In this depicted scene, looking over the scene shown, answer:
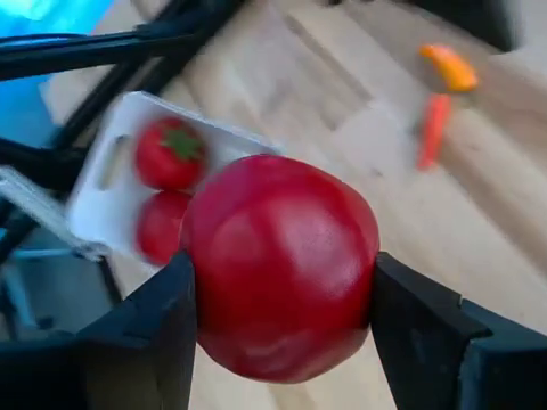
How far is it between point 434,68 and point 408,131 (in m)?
0.052

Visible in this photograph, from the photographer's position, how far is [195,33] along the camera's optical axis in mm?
381

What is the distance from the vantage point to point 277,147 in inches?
13.23

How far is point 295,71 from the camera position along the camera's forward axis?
13.52 inches

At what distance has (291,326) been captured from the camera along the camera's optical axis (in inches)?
3.55

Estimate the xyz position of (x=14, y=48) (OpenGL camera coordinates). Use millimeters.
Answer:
(-226, 137, -309)

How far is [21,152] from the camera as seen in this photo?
0.386 m

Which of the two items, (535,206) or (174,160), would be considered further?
(174,160)

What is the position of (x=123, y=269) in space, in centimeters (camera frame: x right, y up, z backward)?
(-16.4, -7.0, -39.6)

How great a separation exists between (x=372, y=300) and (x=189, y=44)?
0.370m

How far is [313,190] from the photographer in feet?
0.321

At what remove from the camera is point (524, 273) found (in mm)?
240

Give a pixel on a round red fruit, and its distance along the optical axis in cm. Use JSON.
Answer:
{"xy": [279, 268], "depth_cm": 8.9}

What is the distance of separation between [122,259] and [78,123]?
6.96 inches

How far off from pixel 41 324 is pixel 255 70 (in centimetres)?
166.4

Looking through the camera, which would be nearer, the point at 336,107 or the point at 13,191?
the point at 336,107

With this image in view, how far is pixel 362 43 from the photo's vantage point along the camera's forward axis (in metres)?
0.319

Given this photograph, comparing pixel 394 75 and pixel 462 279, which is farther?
pixel 394 75
